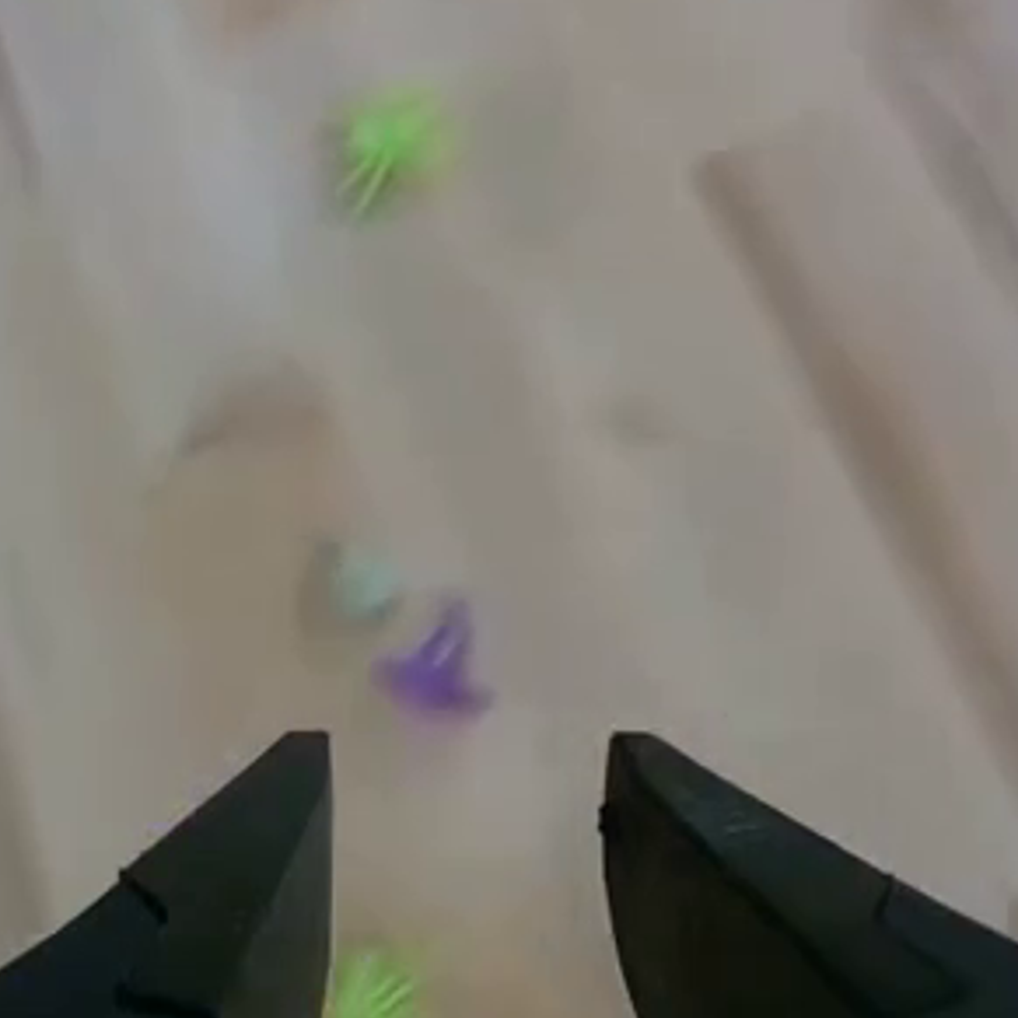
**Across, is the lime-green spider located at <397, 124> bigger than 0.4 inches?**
Yes

